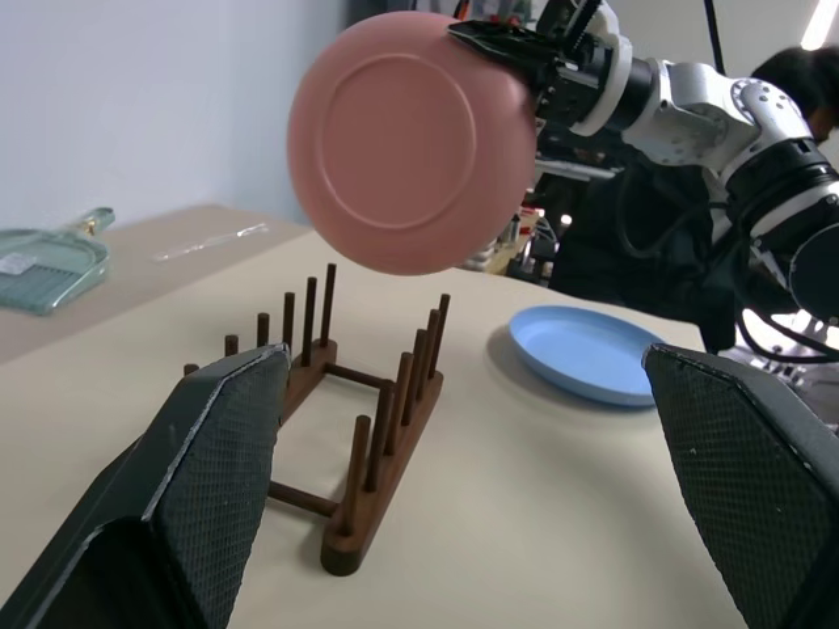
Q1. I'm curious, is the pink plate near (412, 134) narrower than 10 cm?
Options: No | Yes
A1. No

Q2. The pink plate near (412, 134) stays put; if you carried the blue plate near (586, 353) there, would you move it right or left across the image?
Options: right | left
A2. left

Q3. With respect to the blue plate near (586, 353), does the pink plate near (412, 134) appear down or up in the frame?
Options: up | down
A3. up

